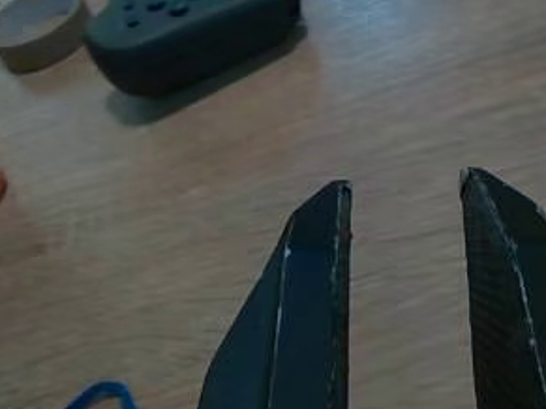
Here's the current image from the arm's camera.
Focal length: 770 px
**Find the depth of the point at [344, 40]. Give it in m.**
about 0.332 m

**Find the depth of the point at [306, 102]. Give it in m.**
about 0.314 m

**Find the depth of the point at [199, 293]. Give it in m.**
about 0.269 m

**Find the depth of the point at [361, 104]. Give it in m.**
about 0.302 m

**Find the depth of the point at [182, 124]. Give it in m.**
about 0.330 m

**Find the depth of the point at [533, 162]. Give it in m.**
about 0.255 m

